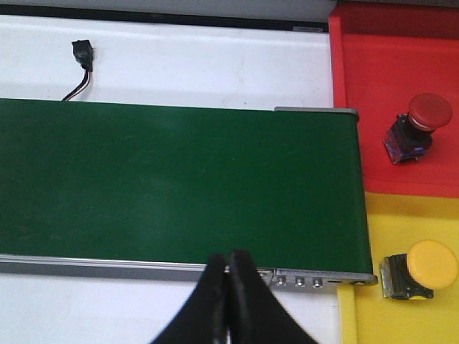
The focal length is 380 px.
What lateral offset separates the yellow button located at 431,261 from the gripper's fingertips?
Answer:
It comes to 15.1 cm right.
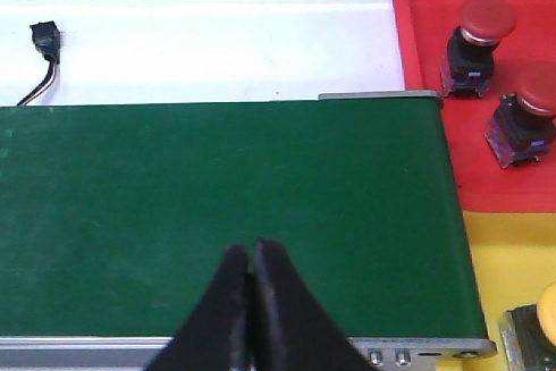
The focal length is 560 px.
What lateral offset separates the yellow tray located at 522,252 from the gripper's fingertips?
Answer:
It comes to 17.2 cm right.
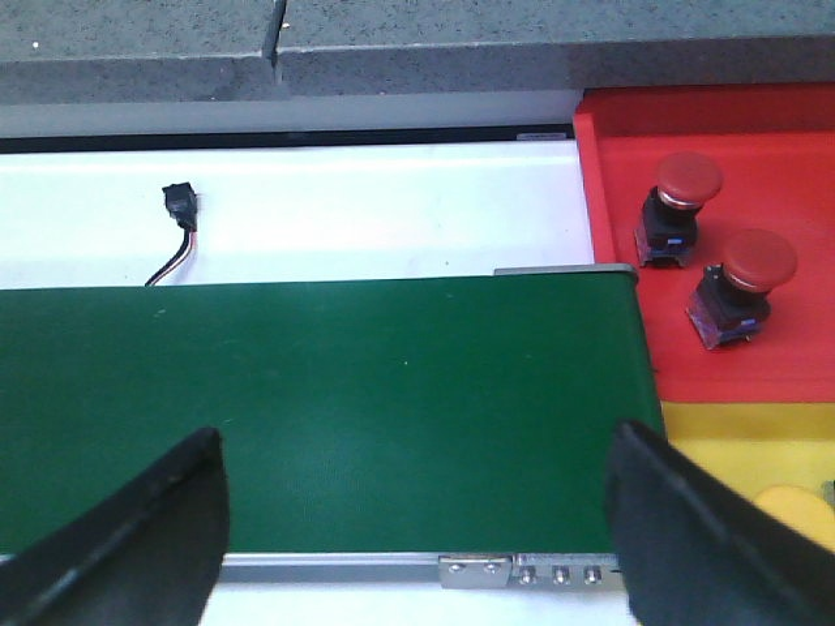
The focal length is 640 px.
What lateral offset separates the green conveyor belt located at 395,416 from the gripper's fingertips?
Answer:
It comes to 1.3 cm left.
